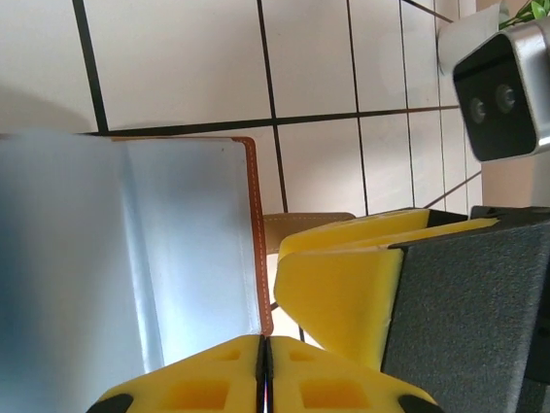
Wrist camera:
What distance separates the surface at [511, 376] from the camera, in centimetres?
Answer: 9.1
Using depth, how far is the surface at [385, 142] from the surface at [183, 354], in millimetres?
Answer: 243
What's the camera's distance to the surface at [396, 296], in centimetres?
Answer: 9.2
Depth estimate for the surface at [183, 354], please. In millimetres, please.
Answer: 153
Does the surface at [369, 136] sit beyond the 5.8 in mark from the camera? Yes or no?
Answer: Yes.
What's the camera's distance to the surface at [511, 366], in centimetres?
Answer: 9.1
